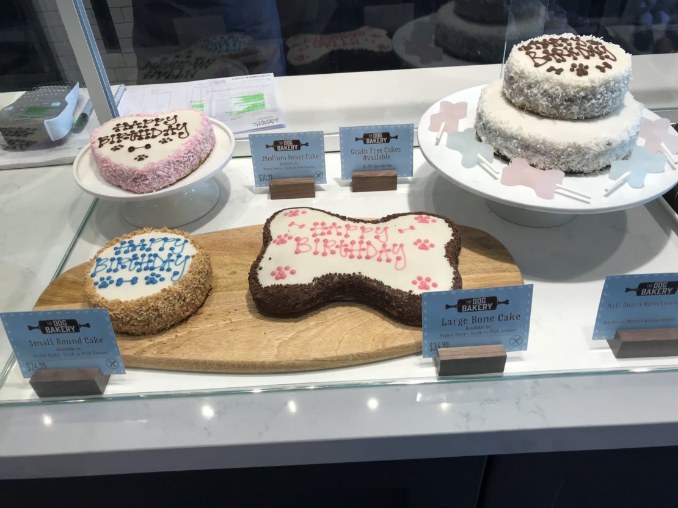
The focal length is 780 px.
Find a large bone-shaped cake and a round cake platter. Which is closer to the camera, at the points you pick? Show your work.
Large bone-shaped cake: pixel (353, 261), depth ~ 92.9 cm
Round cake platter: pixel (168, 197), depth ~ 108.4 cm
Comparison: 92.9 < 108.4
Closer: large bone-shaped cake
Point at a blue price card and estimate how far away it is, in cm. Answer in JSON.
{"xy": [477, 318], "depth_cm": 83.5}
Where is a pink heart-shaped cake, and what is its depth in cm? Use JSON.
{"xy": [152, 148], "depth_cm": 102.1}
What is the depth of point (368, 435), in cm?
82.1
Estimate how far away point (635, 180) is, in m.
0.916
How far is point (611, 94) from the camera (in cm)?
92.4
